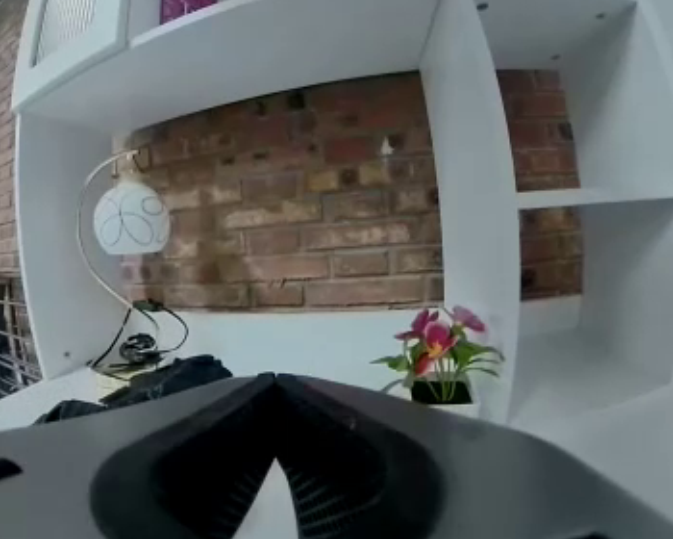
Which is the more faraway one, the spot at pixel (473, 51) or the spot at pixel (37, 295)? spot at pixel (37, 295)
Which is the more faraway one, the spot at pixel (377, 337) or the spot at pixel (485, 158)? spot at pixel (377, 337)
Which is the more faraway one, the spot at pixel (304, 486) or the spot at pixel (314, 93)? spot at pixel (314, 93)
So how far away from us is the spot at pixel (543, 141) in this picture (millimeters)? 530
What's the straight distance from the spot at pixel (473, 51) over to the spot at pixel (304, 486) (millimeters)? 355
From the spot at pixel (37, 295), how far is the spot at pixel (543, 141) (millimeters)? 1037
how far between the spot at pixel (314, 93) and the spot at pixel (377, 337)
In millimeters, please. 502
